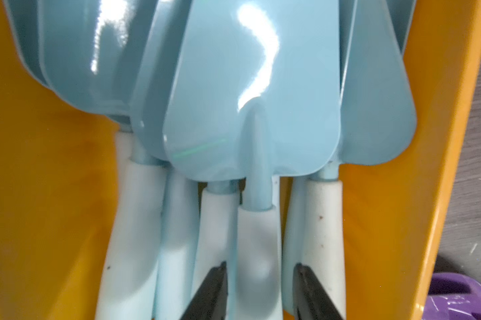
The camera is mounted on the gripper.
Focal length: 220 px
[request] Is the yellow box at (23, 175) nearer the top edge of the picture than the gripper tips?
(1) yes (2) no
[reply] 1
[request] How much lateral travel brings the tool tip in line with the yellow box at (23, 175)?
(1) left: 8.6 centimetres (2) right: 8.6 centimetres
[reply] 1
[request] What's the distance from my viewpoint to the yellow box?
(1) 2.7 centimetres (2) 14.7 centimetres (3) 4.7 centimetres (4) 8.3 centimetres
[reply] 4
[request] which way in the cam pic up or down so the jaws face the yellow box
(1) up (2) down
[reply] 1
